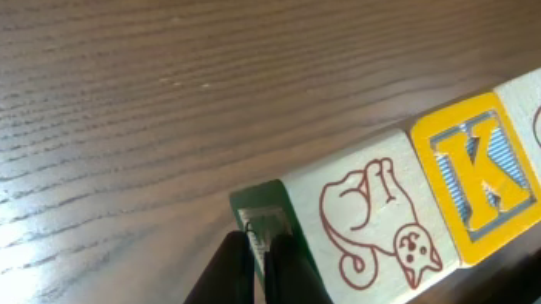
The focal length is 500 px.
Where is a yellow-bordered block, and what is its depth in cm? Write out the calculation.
Pixel: (481, 178)
Endpoints: (451, 104), (508, 239)
Size in the image = √((508 − 451)² + (239 − 104)²) = 147 px
Actual size ≈ 3.0 cm
Distance from the camera = focal length × actual size ÷ size in the image = 500 × 3.0 ÷ 147 = 10.2 cm
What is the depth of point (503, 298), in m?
0.419
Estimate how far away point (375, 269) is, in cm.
9.2
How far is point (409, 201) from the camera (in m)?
0.098
